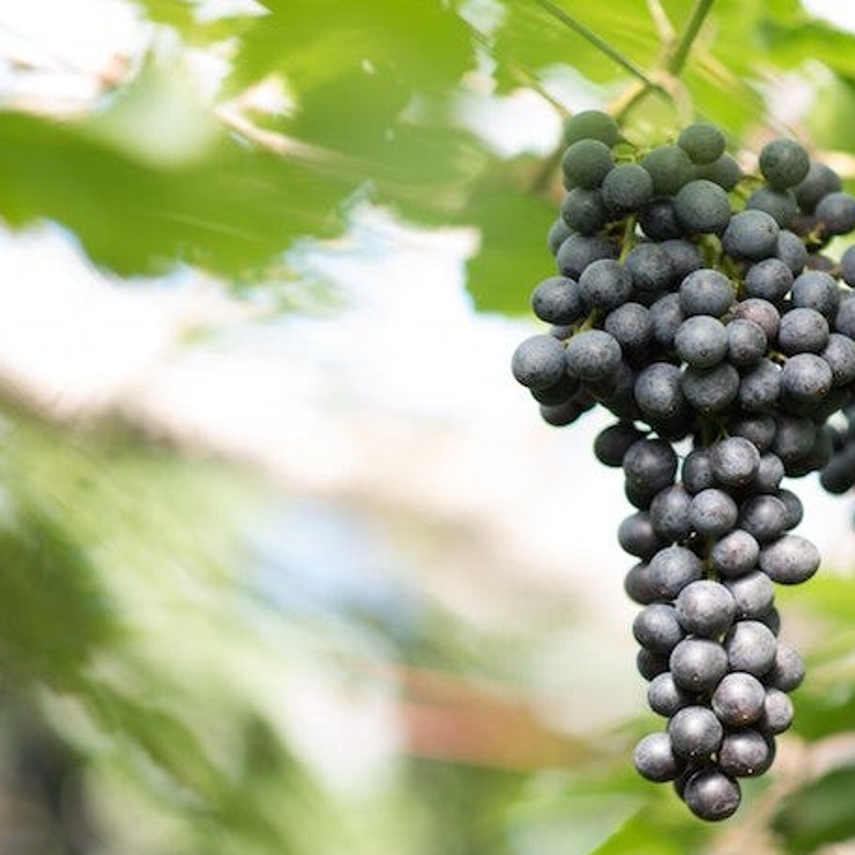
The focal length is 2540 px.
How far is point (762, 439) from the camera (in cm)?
72.6
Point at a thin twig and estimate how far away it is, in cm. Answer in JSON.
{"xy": [568, 19], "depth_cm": 78.7}
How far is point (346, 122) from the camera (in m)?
0.781
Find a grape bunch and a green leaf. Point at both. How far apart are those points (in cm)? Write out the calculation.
Grape bunch: at (708, 409), depth ≈ 72.0 cm
Green leaf: at (124, 178), depth ≈ 70.2 cm
Difference in the image plane ≈ 17.5 cm
Depth difference = 72.0 − 70.2 = 1.8 cm
Straight-line distance = √(difference in the image plane² + depth difference²) = √(17.5² + 1.8²) = 17.6 cm
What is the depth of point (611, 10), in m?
0.911
